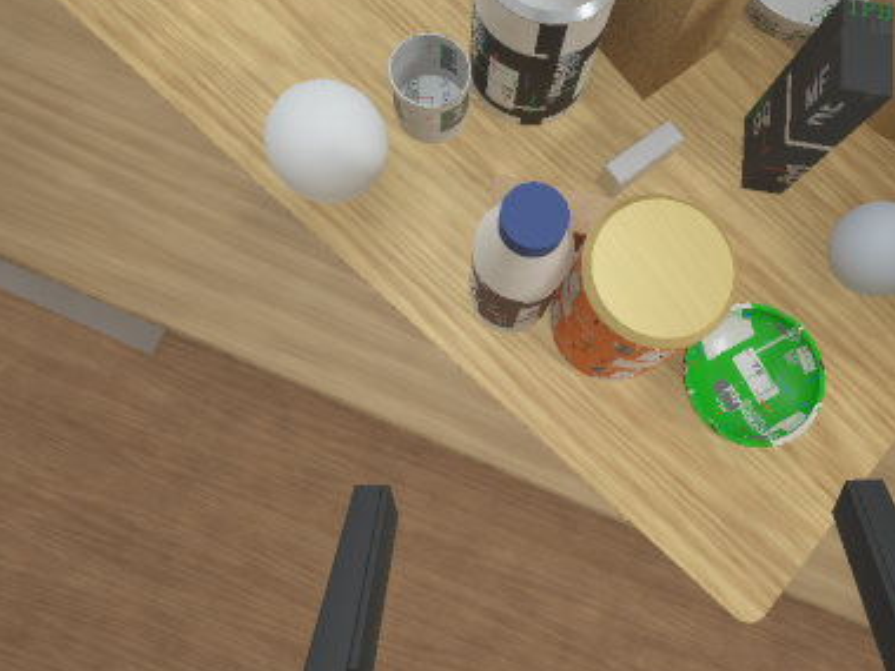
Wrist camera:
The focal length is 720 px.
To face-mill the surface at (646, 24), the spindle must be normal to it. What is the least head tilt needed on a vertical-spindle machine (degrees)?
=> 90 deg
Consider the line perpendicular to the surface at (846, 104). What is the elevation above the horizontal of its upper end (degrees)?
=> 0 deg
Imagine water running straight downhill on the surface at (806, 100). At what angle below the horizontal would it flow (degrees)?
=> 90 deg
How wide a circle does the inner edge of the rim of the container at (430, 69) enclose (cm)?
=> 4.4 cm
